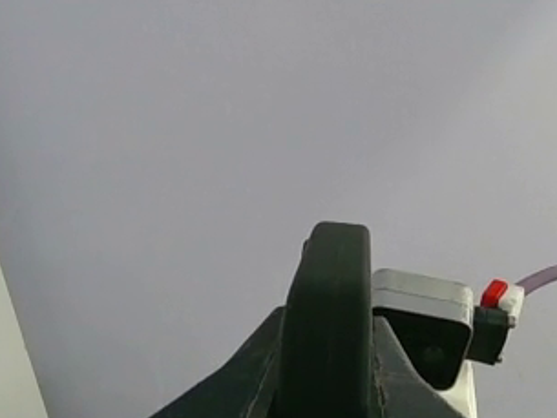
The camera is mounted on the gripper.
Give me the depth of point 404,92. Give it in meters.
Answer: Looks like 0.838 m.
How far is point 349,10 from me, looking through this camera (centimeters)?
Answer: Point 349,10 sits about 83.3 cm away.
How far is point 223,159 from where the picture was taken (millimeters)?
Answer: 848 mm, roughly.
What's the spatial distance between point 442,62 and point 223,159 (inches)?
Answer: Around 11.0 in.
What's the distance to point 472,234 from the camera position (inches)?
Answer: I'd estimate 33.5 in.
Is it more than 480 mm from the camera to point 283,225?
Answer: Yes.
